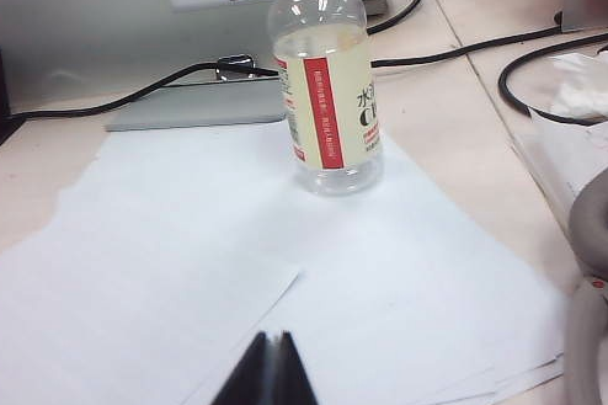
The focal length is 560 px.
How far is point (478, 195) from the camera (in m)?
0.373
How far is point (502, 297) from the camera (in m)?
0.295
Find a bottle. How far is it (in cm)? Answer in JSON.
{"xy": [320, 49], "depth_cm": 34.5}
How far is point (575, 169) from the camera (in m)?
0.360
